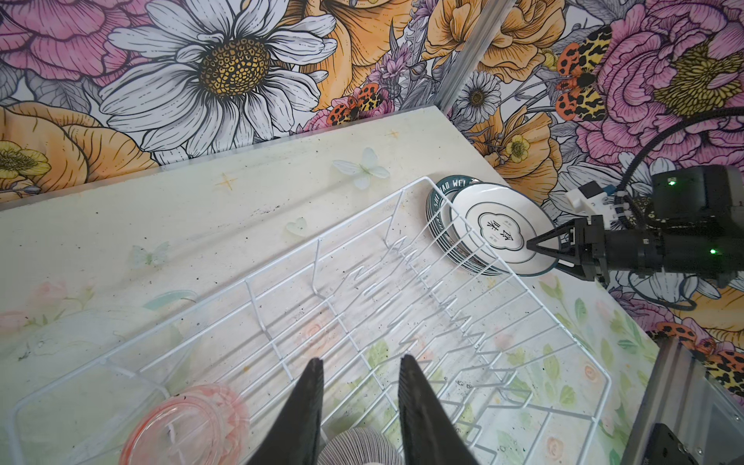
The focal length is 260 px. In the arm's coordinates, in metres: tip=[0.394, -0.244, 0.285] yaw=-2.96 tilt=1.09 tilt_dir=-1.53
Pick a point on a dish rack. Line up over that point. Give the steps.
Dish rack: at (368, 296)
Spot straight below the gripper: (301, 405)
Gap right in the image ≈ 0.084 m
Gap up in the image ≈ 0.131 m
Image right, in the arm's axes = (cos(yaw), sin(yaw)) = (cos(-2.96), sin(-2.96)) = (-0.984, -0.181)
Image up, in the arm's axes = (-sin(yaw), cos(yaw)) = (0.181, -0.984)
Move = gap right × image right + gap up × image up = 0.084 × (-0.984, -0.181) + 0.131 × (0.181, -0.984) = (-0.059, -0.144) m
Goal = tip + move = (0.394, -0.244) + (-0.059, -0.144) = (0.335, -0.388) m
Length of the move = √((-0.059)² + (-0.144)²) = 0.156 m
Lined up before the move (within 0.02 m)? 0.156 ≥ 0.02, so no
